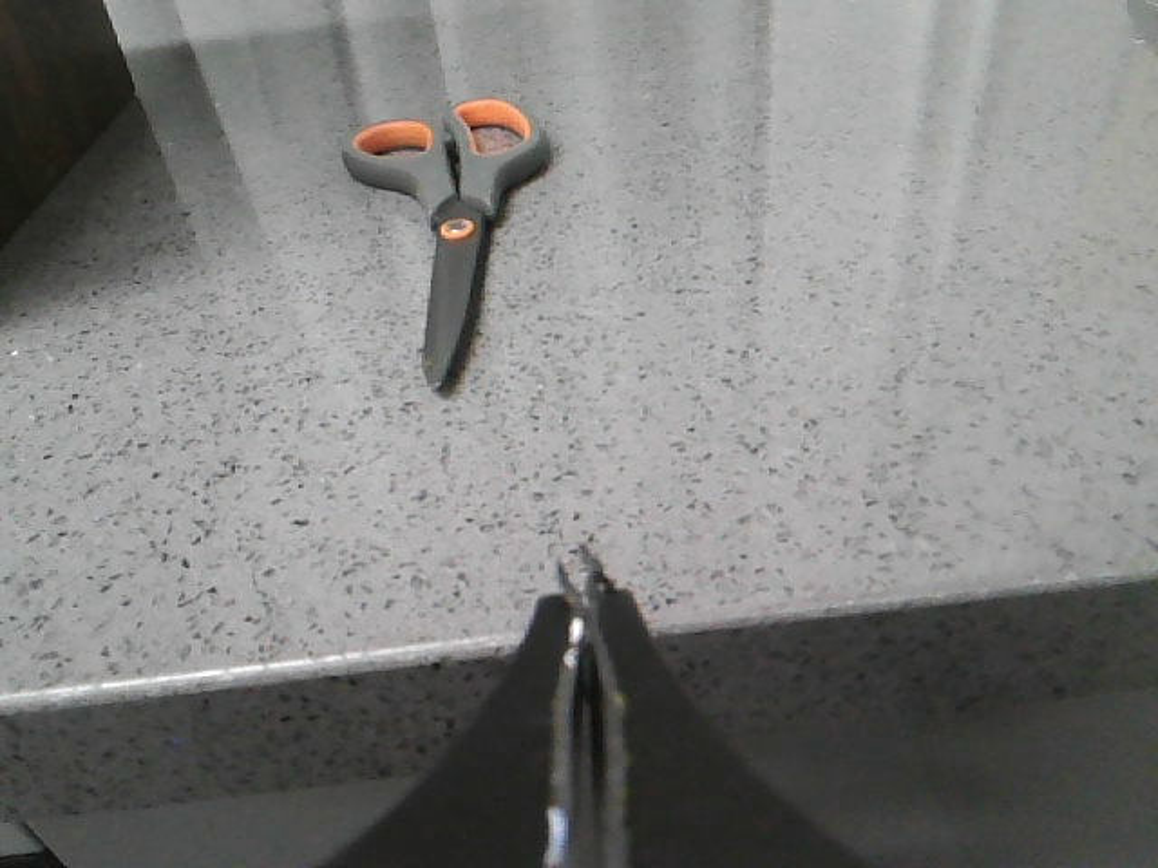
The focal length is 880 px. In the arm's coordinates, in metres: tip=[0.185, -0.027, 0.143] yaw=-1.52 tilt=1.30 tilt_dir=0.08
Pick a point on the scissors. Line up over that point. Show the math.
Scissors: at (453, 216)
Where the gripper would land: (615, 811)
Offset right in the image ≈ -0.045 m
Offset up in the image ≈ 0.207 m
Image right, in the arm's axes = (cos(yaw), sin(yaw)) = (cos(-1.52), sin(-1.52)) = (0.051, -0.999)
Image up, in the arm's axes = (-sin(yaw), cos(yaw)) = (0.999, 0.051)
Move = offset right · image right + offset up · image up = -0.045 · (0.051, -0.999) + 0.207 · (0.999, 0.051) = (0.204, 0.056) m
Target = tip + move = (0.185, -0.027) + (0.204, 0.056) = (0.389, 0.029) m
Distance to move = √(0.204² + 0.056²) = 0.212 m
Lined up to begin with (within 0.02 m)? 0.212 ≥ 0.02, so no
